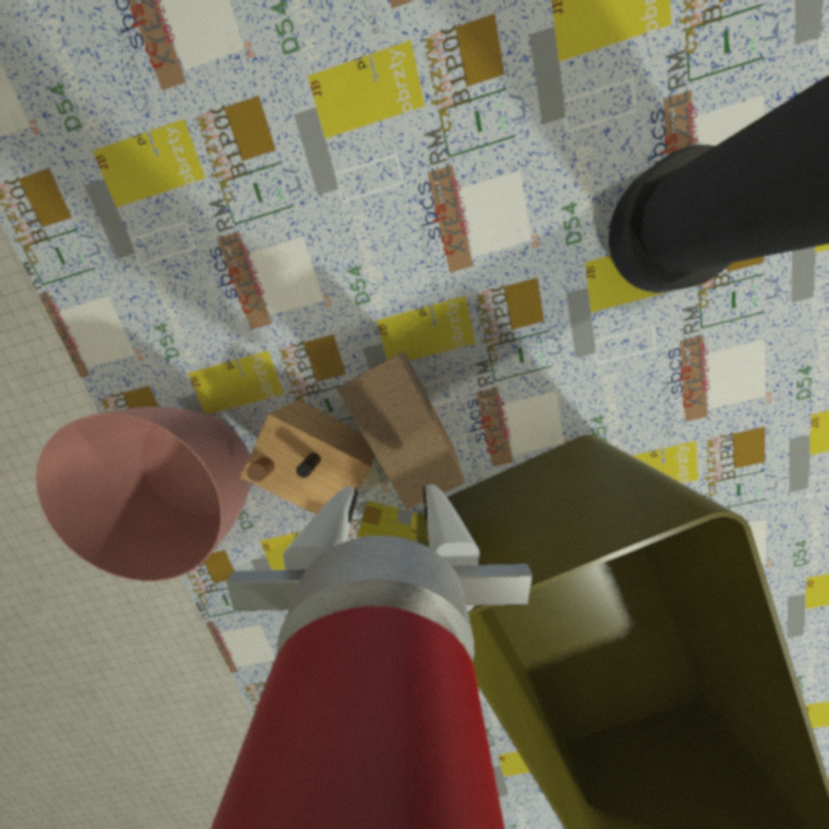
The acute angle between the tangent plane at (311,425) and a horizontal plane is 90 degrees.
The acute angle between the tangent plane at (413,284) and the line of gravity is 90 degrees.
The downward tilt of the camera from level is 76 degrees.
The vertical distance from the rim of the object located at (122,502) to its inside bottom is 66 millimeters.
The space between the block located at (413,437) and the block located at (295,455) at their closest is 12 millimeters.
